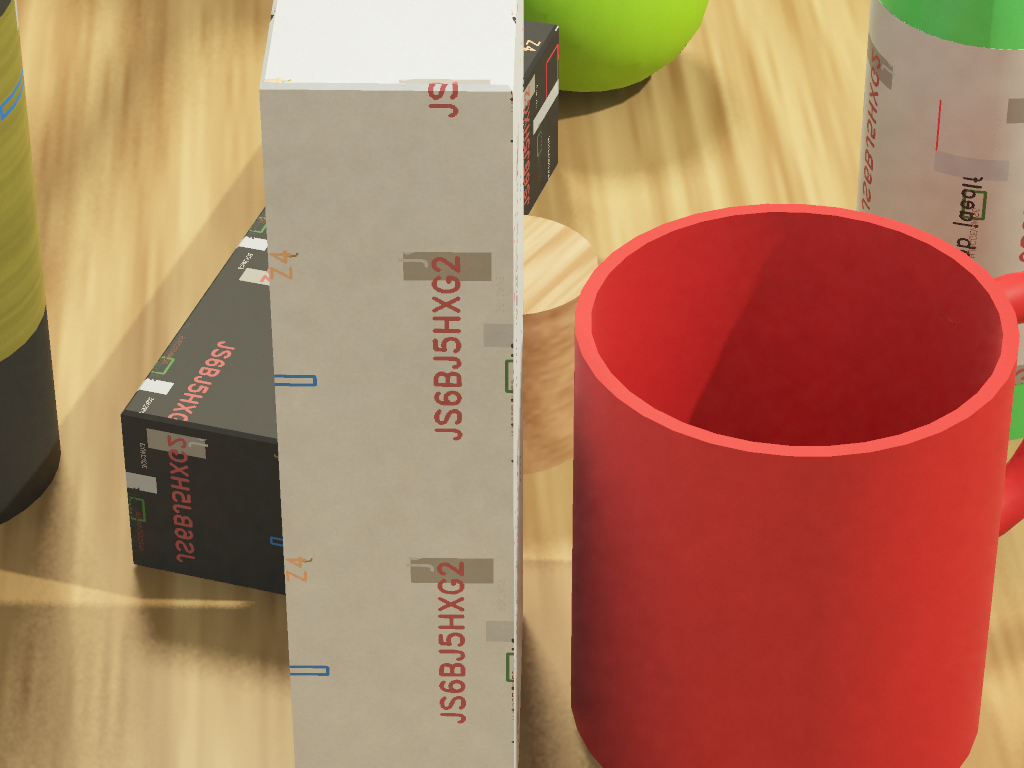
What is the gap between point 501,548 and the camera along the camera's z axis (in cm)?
56.6

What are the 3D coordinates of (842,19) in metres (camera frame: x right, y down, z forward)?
(0.087, -0.096, 0.884)

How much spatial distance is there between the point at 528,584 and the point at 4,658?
0.354 feet

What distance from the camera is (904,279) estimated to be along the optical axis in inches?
25.28

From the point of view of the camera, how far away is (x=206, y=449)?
2.209 feet

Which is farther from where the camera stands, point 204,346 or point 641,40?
point 641,40

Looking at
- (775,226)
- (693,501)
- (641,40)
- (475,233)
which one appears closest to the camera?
(475,233)

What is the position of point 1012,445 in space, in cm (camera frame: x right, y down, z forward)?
(10.9, 1.3, 73.2)

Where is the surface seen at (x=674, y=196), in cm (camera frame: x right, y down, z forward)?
(3.9, -4.5, 81.4)

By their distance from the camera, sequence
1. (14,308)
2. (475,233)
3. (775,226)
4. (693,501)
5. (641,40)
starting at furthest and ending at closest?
(641,40)
(14,308)
(775,226)
(693,501)
(475,233)

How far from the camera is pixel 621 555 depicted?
0.612 metres

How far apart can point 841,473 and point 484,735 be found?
0.078 metres

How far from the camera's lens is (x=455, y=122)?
1.697ft

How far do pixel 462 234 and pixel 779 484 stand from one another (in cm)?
8.7

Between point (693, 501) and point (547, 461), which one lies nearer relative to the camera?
point (693, 501)

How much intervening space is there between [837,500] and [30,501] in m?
0.205

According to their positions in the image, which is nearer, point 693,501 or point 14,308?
point 693,501

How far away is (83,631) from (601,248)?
0.178 metres

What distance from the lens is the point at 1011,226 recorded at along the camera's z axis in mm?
700

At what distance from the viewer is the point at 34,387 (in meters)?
0.703

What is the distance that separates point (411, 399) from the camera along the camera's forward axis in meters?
0.548

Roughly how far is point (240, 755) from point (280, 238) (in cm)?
15.4

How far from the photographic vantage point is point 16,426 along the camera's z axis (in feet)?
2.300
